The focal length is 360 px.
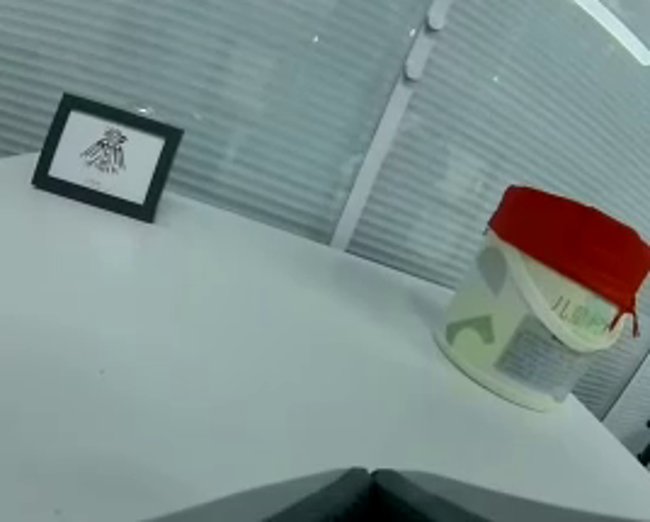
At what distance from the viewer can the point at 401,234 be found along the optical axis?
0.659 m

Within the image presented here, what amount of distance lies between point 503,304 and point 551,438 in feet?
0.432

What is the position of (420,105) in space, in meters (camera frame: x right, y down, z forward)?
(0.159, -0.268, 0.587)

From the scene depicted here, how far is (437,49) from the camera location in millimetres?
558

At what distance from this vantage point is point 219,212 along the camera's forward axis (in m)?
0.533

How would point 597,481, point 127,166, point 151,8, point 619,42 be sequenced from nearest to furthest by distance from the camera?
point 597,481 < point 127,166 < point 151,8 < point 619,42

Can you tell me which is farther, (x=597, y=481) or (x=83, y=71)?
(x=83, y=71)

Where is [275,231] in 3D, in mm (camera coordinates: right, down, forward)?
(-75, -44, 552)

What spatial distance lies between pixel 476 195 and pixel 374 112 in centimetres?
24.6

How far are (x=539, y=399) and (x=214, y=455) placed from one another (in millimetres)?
303

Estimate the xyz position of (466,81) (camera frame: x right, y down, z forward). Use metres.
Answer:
(0.241, -0.319, 0.579)

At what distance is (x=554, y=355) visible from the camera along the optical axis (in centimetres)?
29.1

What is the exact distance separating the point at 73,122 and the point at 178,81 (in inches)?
8.73

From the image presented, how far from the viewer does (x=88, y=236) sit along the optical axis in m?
0.310

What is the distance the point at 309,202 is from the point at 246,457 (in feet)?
1.646

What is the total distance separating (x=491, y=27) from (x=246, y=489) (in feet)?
2.400

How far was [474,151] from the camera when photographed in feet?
2.039

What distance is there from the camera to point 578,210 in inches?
10.75

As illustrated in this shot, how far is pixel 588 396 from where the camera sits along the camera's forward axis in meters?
0.883

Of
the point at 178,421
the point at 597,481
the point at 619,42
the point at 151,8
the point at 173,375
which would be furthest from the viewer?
the point at 619,42

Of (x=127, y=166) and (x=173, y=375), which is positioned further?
(x=127, y=166)

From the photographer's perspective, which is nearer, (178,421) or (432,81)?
(178,421)

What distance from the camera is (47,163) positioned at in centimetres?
35.6
